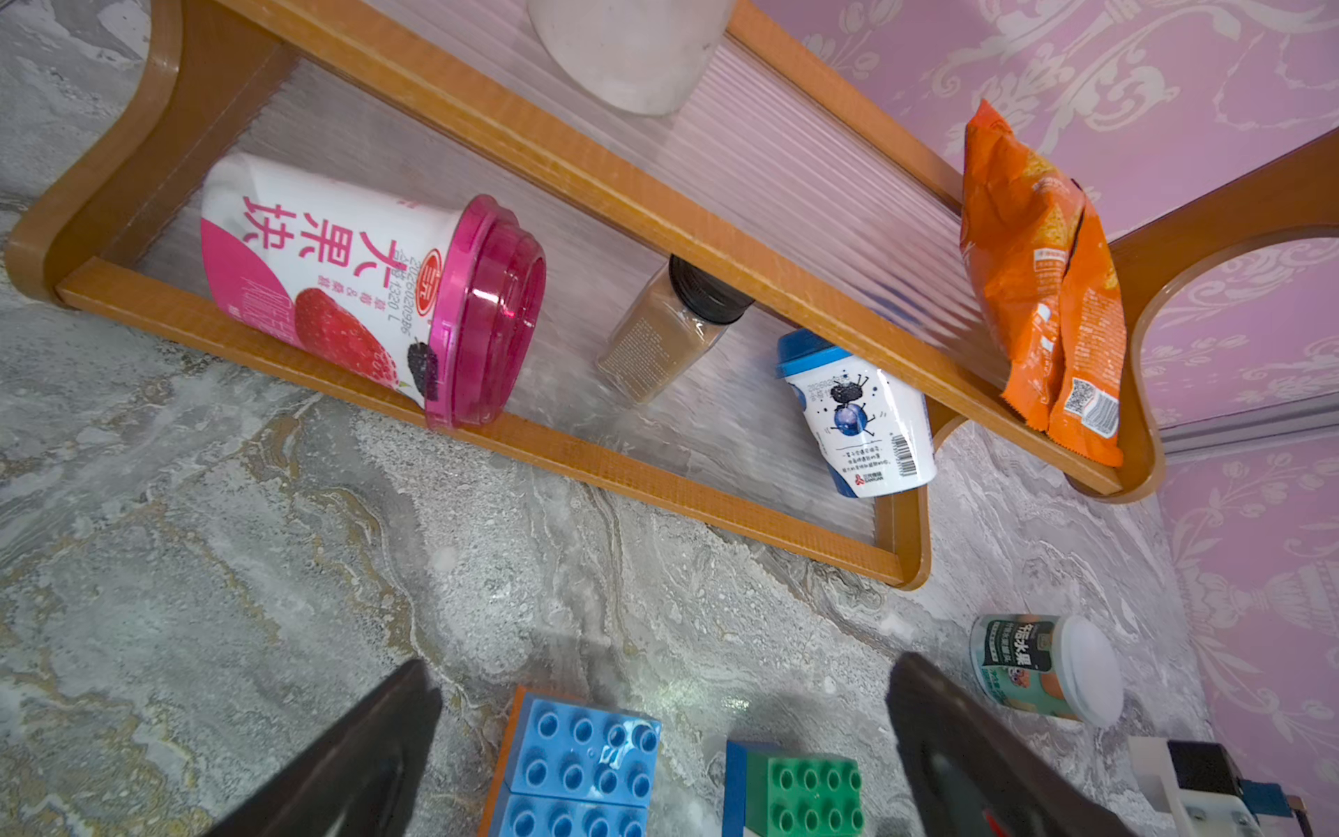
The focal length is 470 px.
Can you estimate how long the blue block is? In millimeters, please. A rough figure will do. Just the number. 65
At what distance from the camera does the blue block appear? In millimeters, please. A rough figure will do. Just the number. 204
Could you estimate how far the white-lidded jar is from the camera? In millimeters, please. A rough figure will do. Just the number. 340
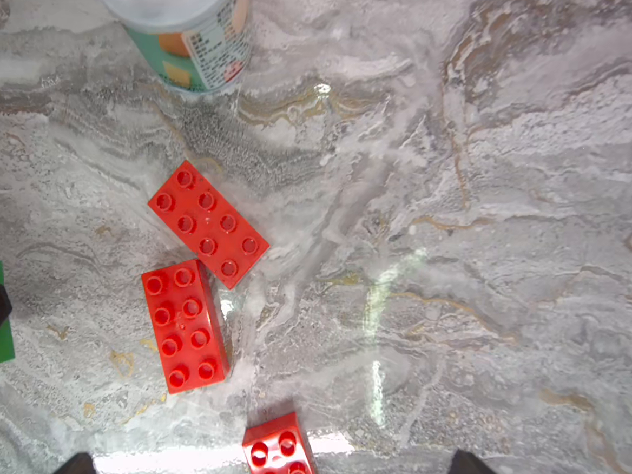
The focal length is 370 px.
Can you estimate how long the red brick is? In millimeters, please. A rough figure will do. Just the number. 64
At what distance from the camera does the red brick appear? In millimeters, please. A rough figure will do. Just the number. 198
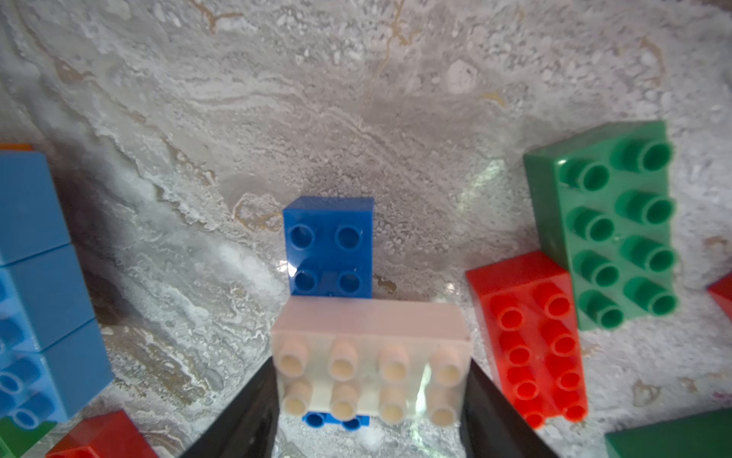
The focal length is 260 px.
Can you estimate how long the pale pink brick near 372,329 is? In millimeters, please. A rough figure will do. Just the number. 63
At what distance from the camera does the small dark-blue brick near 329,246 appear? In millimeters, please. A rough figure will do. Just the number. 93
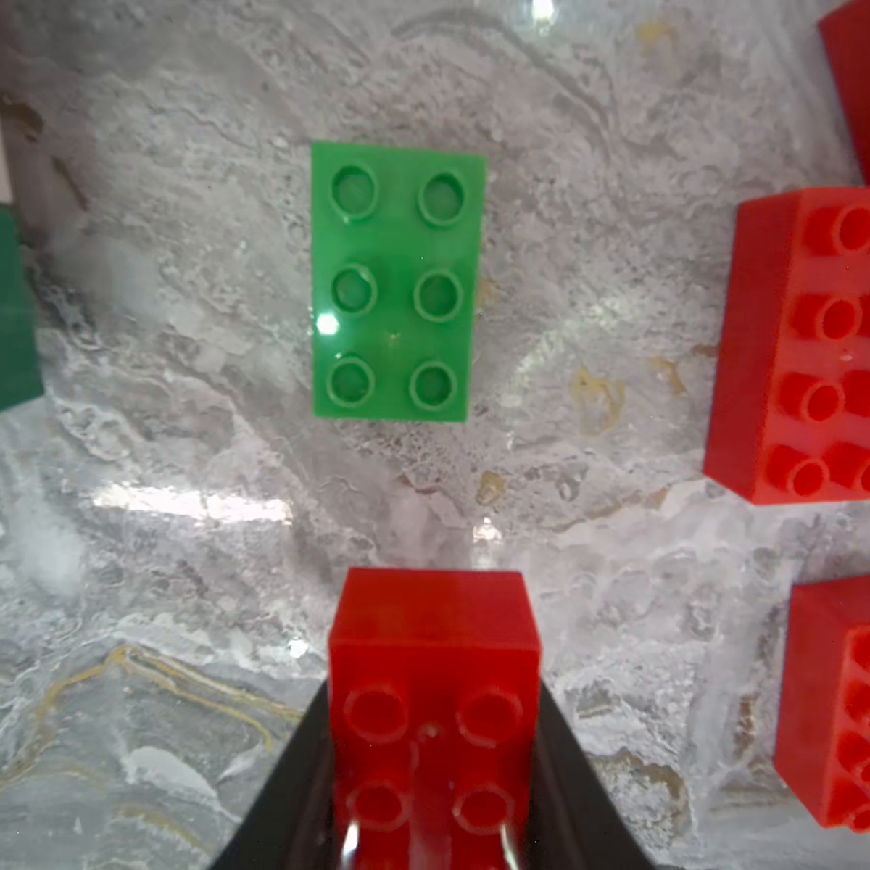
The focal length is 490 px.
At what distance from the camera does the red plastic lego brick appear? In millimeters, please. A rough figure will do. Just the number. 73
